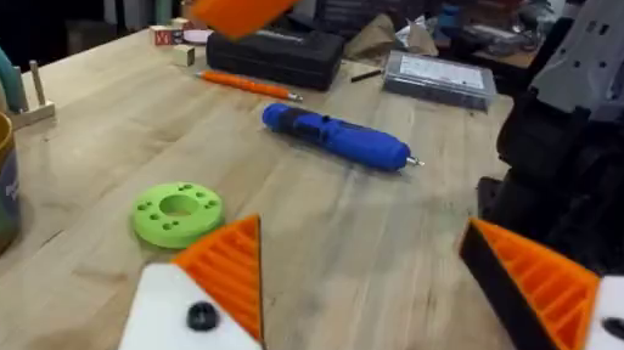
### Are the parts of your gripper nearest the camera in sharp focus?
No, the nearest parts of the gripper look somewhat blurry.

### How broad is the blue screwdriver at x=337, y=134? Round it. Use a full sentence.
The blue screwdriver at x=337, y=134 has a width of 5 cm.

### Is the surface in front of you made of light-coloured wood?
Yes, it looks like a light wooden tabletop.

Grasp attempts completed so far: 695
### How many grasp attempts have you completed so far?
I have completed 695 grasp attempts so far.

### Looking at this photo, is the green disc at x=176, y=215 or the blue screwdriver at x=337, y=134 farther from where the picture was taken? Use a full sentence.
Of the green disc at x=176, y=215 and the blue screwdriver at x=337, y=134, the one sitting further away is the blue screwdriver.

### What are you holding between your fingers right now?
I'm not holding anything; there is just an open gap between my fingers.

